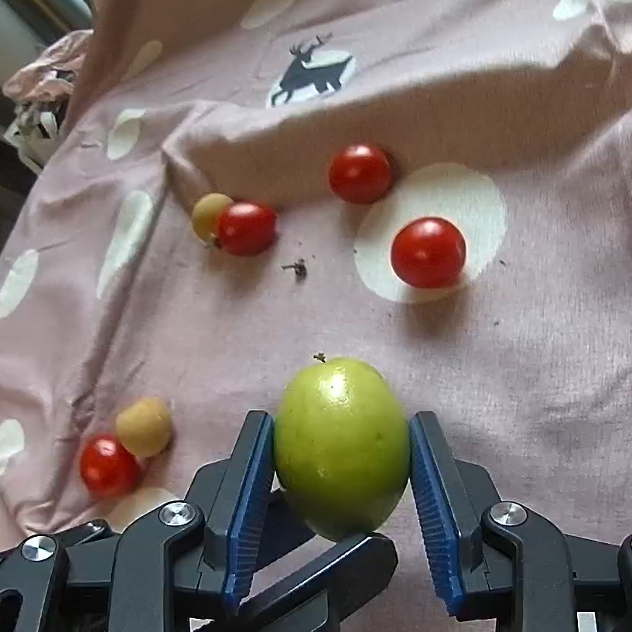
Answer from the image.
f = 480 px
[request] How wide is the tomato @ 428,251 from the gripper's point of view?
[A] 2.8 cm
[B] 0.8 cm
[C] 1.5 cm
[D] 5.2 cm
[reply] [A] 2.8 cm
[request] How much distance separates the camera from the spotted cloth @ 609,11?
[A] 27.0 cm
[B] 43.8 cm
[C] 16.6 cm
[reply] [C] 16.6 cm
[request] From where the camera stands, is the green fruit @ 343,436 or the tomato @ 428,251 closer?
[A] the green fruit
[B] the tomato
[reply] [A] the green fruit
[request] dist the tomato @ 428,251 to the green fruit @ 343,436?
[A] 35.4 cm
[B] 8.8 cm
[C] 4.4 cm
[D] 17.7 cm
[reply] [B] 8.8 cm
